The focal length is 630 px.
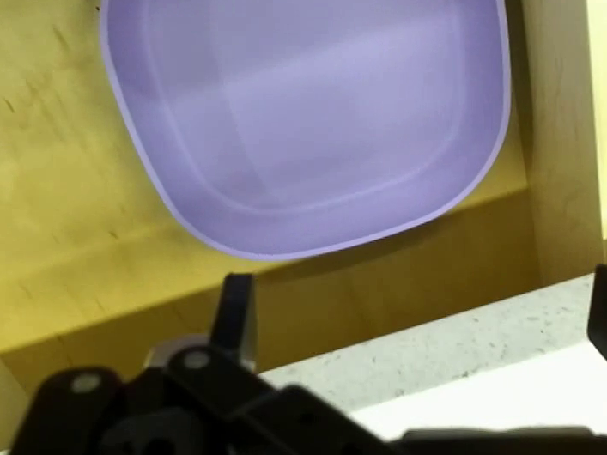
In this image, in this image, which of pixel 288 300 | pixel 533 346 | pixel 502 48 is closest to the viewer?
pixel 533 346

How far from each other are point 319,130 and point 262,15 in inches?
2.58

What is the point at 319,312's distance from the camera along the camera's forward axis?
390 mm

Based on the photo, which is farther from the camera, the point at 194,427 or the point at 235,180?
the point at 235,180

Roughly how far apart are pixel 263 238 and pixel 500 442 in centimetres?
26.5

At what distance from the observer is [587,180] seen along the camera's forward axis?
284 mm

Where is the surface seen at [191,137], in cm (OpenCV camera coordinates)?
(-5.9, -4.7, 33.2)

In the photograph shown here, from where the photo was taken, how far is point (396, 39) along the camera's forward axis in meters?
0.312

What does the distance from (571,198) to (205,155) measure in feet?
0.614

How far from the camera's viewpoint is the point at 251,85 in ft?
1.051

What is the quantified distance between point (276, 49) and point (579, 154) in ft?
0.495

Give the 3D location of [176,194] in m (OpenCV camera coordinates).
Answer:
(-0.067, -0.017, 0.333)

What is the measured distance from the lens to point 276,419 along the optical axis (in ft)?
0.302

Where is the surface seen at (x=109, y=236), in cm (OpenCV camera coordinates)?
(-11.3, 0.5, 36.5)

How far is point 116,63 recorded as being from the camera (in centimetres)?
30.1

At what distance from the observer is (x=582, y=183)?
0.291 metres

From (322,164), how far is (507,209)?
11.3cm

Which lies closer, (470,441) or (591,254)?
(470,441)

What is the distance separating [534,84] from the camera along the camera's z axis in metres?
0.310

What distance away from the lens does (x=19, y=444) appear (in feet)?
0.310

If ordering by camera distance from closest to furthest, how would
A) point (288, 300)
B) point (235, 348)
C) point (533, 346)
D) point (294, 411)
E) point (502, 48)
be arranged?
point (294, 411), point (235, 348), point (533, 346), point (502, 48), point (288, 300)

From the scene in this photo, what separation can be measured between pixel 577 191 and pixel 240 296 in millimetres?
214

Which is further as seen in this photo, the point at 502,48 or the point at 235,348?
the point at 502,48
